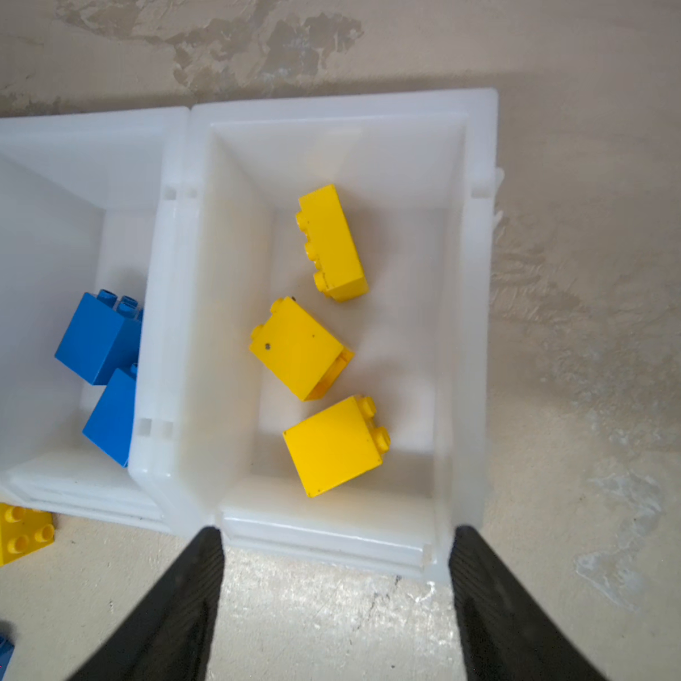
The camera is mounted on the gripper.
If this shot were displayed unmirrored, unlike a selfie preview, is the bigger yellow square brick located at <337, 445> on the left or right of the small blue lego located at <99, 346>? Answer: right
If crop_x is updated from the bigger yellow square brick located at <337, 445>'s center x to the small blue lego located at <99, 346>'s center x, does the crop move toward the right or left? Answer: left
